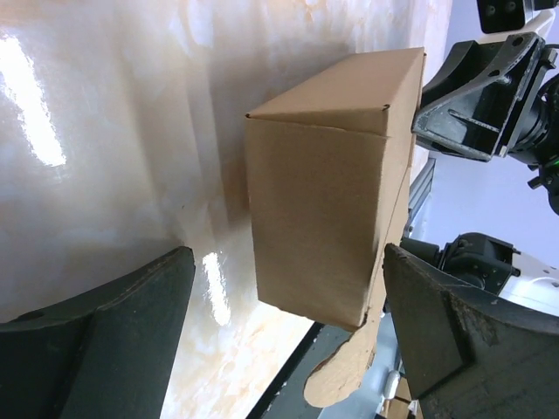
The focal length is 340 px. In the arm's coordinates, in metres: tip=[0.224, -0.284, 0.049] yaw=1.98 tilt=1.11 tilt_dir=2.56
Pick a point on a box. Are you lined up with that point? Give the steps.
Box: pixel (330, 143)
Where the gripper would land if it went straight down: (286, 253)
Error right in the image ~ -0.002 m
Error up in the image ~ 0.050 m
Image right, in the arm's axes = (cos(yaw), sin(yaw)) = (cos(1.98), sin(1.98)) = (-0.398, 0.917)
Image up, in the arm's axes = (-sin(yaw), cos(yaw)) = (-0.917, -0.398)
Move = error right * image right + error up * image up = -0.002 * (-0.398, 0.917) + 0.050 * (-0.917, -0.398) = (-0.045, -0.022) m
New position = tip + move = (0.224, -0.284) + (-0.045, -0.022) = (0.179, -0.306) m
Length of the move = sqrt((-0.045)**2 + (-0.022)**2) = 0.050 m
Lined up (within 0.02 m)? 0.050 >= 0.02, so no
